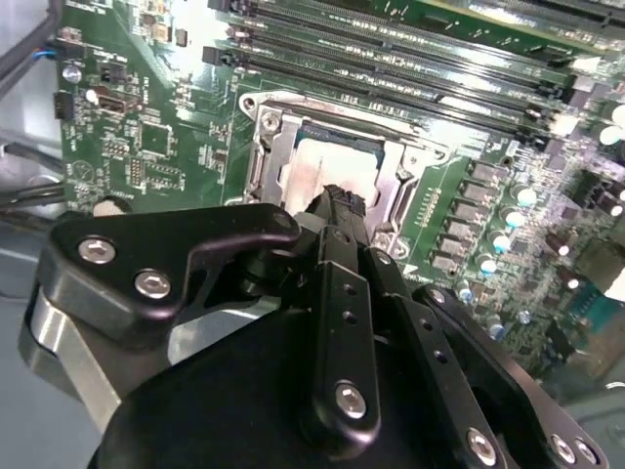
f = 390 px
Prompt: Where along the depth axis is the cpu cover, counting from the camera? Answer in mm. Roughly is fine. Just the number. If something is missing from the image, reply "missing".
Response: 187

